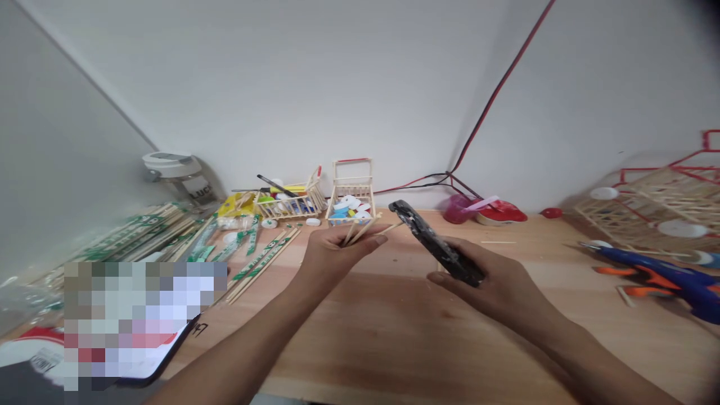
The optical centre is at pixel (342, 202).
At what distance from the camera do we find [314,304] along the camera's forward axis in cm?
18.4

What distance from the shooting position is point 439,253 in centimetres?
19.2

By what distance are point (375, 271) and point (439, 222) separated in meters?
0.222

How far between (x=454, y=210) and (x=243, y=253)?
1.499 ft

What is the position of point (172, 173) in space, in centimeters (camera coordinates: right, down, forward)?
(-33.4, -7.5, 35.1)

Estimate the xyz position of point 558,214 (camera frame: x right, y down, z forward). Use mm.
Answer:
(501, 38, 411)

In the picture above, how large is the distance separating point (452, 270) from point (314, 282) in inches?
5.84

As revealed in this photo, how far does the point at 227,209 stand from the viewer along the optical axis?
1.357ft

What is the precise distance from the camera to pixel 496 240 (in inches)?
14.39

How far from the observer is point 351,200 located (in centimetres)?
38.2

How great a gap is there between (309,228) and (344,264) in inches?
8.66

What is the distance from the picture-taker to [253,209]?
40.6 cm

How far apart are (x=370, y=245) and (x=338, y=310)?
0.150m

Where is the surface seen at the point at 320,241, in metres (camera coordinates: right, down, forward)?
(-0.024, 0.058, 0.202)

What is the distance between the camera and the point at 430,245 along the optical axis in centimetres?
19.3

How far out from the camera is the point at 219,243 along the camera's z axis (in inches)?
14.55

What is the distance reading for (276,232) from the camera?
396 millimetres
